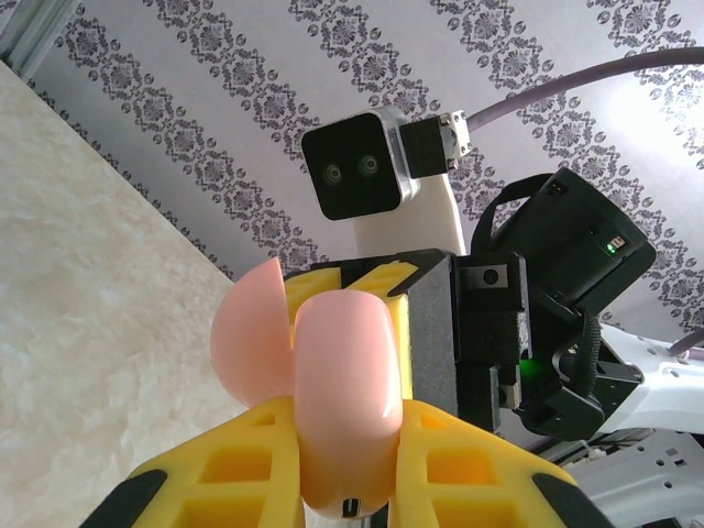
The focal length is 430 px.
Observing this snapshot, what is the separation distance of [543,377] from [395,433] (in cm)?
20.4

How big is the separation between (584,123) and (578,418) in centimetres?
46.4

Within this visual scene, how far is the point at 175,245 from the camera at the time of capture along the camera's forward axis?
22.62 inches

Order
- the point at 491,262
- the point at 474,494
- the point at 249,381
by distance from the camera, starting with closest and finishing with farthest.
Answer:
the point at 474,494
the point at 249,381
the point at 491,262

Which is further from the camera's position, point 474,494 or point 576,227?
point 576,227

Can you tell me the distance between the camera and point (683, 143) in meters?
0.563

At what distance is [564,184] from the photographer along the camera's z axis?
0.706 feet

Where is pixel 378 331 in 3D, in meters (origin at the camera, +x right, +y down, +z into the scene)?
(0.006, 0.012, 0.080)

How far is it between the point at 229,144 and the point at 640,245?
0.545 m

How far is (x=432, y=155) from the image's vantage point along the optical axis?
7.02 inches

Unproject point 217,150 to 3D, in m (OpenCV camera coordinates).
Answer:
(-0.186, -0.171, 0.629)

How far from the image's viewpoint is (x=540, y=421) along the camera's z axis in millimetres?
251

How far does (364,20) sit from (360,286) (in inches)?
20.60

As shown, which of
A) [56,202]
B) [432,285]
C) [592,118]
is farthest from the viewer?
[592,118]

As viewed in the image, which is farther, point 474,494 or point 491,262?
point 491,262

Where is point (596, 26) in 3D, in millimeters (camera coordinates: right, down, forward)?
(310, -296, 525)

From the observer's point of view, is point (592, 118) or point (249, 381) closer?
point (249, 381)

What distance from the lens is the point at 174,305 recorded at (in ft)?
1.636

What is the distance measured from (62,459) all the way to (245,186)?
1.407 feet

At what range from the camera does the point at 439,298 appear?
141 mm

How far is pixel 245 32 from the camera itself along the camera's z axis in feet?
1.867

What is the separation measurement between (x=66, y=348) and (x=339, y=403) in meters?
0.377

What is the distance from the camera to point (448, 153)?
0.589ft
